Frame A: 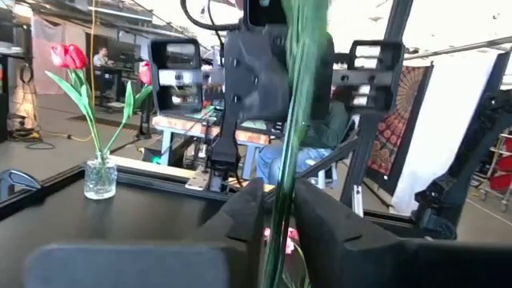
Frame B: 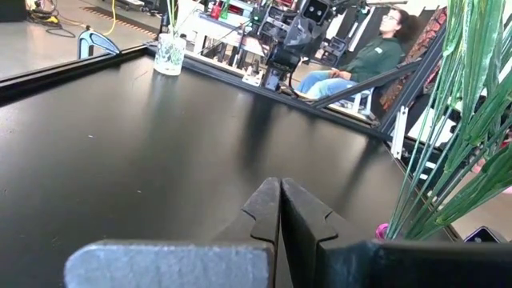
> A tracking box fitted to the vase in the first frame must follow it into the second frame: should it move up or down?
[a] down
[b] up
[b] up
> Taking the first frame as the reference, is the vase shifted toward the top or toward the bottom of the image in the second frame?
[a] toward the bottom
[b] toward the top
[b] toward the top
